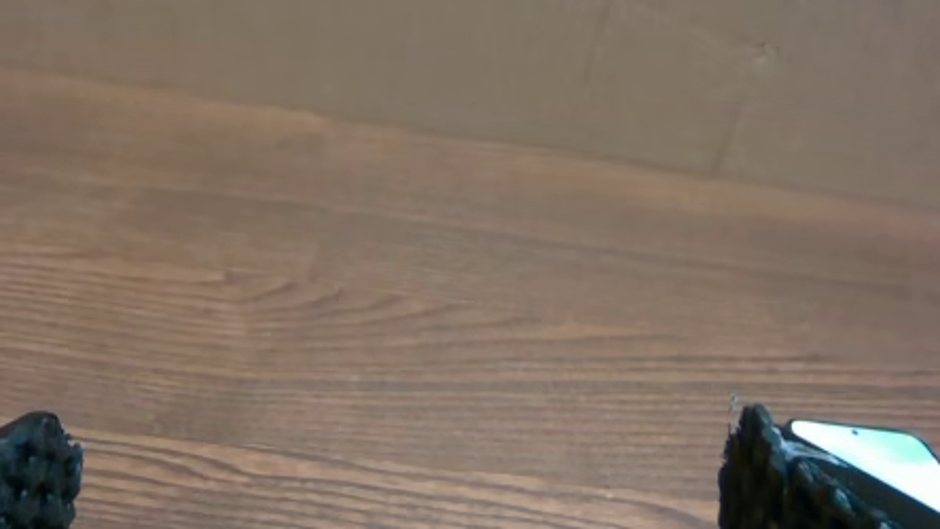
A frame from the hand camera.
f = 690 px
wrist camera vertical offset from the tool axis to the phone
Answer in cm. Down by 19.2 cm
